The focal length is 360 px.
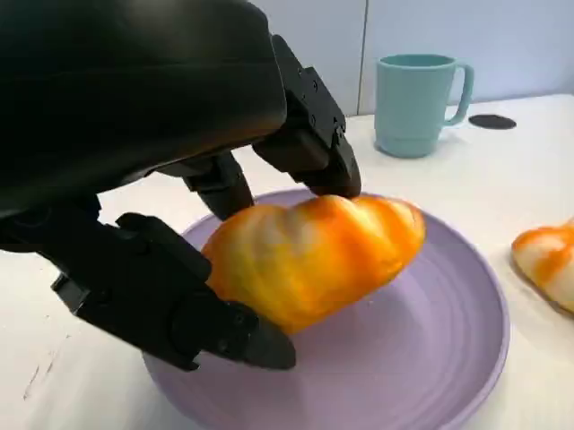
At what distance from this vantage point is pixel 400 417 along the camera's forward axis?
14.8 cm

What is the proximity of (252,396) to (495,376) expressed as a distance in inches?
4.07

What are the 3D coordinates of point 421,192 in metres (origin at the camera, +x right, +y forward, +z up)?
(0.115, 0.314, 0.022)

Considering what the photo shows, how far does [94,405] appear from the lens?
0.168 meters

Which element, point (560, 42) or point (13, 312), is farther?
point (560, 42)

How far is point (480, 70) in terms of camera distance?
19.25 inches

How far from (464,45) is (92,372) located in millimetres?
531

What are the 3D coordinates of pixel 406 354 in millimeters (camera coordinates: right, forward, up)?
(57, 176, -69)

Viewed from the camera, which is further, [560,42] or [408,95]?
[560,42]

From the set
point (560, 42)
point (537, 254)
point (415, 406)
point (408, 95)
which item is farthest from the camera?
point (560, 42)

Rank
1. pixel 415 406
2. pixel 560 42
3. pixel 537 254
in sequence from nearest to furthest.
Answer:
pixel 415 406 → pixel 537 254 → pixel 560 42

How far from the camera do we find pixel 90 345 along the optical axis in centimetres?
19.7

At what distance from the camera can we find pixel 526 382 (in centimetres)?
16.4

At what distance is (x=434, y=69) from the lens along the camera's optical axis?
316 millimetres

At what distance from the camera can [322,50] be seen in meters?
0.422

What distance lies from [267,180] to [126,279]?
27.1 centimetres

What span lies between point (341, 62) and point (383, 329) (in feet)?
1.157

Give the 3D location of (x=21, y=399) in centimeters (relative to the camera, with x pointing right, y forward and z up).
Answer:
(-13.3, 17.3, -9.1)

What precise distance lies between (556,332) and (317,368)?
12.9 cm

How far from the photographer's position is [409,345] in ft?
0.590

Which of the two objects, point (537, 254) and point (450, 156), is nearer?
point (537, 254)

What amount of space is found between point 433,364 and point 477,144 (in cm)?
30.3

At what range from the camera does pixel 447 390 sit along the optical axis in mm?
154
